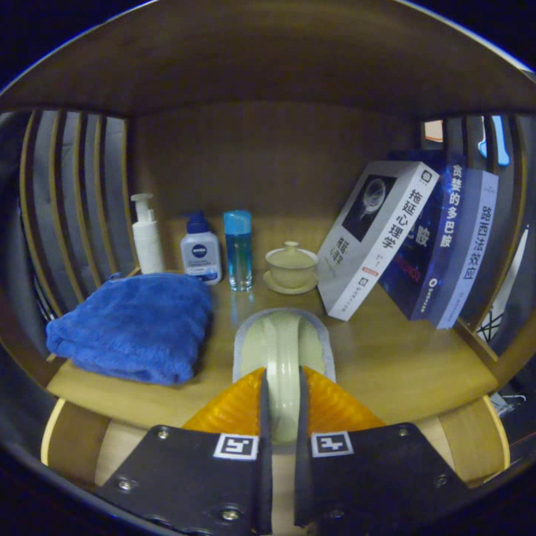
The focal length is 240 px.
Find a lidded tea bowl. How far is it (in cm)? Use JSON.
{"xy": [291, 265], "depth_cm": 35.3}
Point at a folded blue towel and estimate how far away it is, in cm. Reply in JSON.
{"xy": [133, 324], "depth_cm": 21.0}
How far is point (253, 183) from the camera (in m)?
0.395
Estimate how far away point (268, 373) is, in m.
0.132
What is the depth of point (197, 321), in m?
0.253
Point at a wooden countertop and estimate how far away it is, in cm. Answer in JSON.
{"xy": [398, 357], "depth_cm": 25.6}
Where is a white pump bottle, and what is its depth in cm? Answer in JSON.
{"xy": [147, 234], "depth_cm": 35.2}
